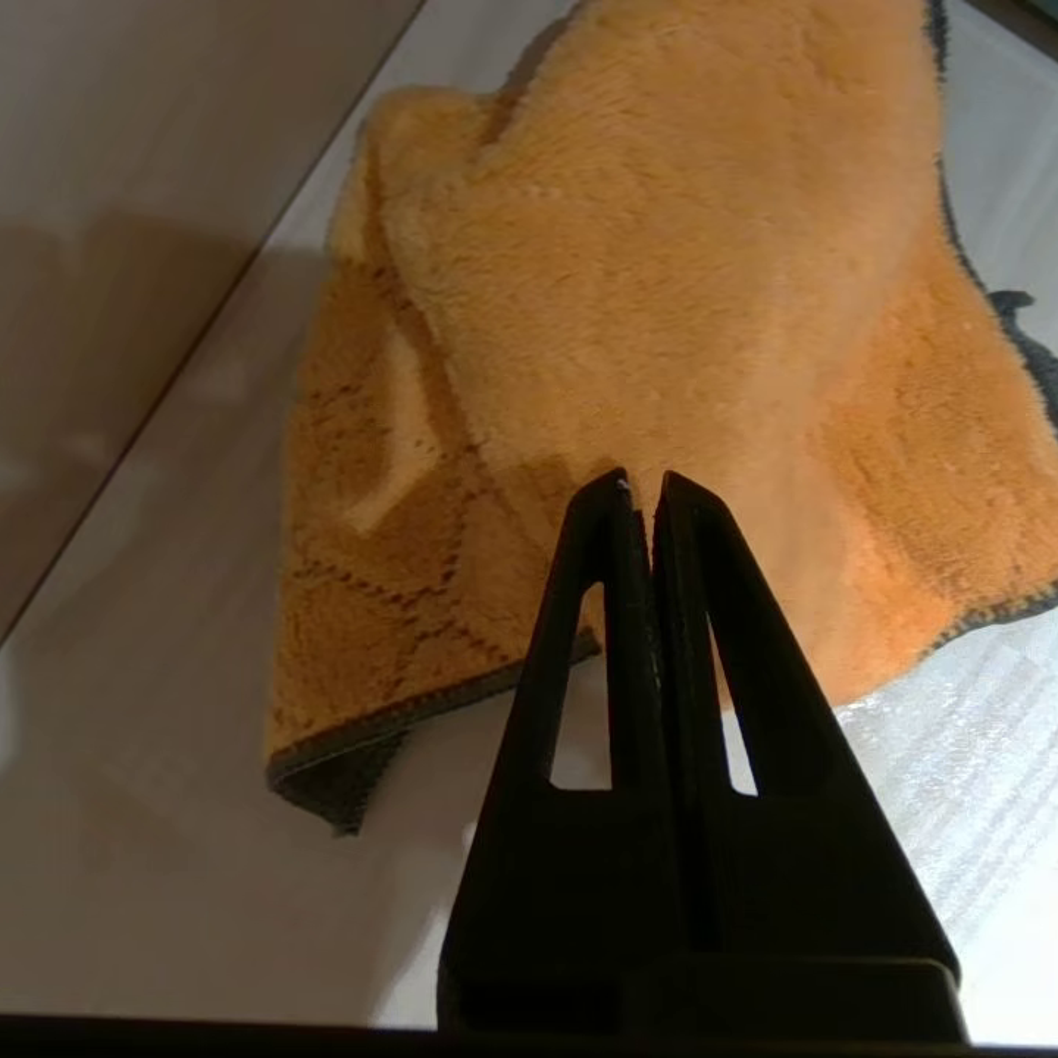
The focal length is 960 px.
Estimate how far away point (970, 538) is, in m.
0.173
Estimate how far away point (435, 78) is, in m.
0.210
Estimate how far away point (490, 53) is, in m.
0.210
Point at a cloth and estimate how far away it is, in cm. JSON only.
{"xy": [673, 340], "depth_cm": 14.5}
